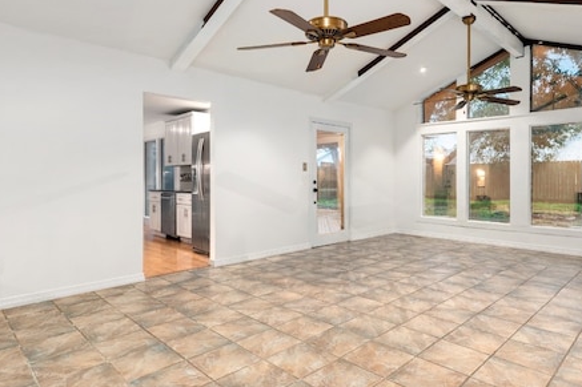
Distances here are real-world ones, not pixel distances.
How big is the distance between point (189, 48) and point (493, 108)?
5.17m

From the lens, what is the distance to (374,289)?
4.24 metres

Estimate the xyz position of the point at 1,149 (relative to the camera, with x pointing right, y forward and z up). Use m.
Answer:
(-2.67, 3.89, 0.42)

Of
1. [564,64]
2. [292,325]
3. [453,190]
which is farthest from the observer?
[453,190]

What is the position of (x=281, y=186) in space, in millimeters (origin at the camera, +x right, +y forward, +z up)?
(-121, 6185, 110)

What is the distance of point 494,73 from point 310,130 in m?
3.43

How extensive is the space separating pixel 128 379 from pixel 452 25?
5.60 m

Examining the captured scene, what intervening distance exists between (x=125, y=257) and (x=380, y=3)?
4.17 meters

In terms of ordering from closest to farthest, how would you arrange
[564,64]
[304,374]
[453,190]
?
[304,374] → [564,64] → [453,190]

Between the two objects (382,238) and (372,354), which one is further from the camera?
(382,238)

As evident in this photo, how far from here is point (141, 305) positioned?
3.94m

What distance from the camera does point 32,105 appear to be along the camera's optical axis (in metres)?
4.04

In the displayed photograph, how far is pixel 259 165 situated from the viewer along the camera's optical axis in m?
5.89

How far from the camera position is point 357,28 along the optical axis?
2.75 meters

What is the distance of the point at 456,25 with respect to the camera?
534 centimetres

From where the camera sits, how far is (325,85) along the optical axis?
249 inches

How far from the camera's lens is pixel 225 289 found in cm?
440

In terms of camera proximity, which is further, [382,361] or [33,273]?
[33,273]

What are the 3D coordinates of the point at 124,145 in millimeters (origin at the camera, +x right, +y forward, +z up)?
(-1865, 4613, 551)

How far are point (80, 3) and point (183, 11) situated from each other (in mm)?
907

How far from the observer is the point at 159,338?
124 inches

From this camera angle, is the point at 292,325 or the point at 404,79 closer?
the point at 292,325

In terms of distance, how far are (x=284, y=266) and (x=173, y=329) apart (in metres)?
2.24
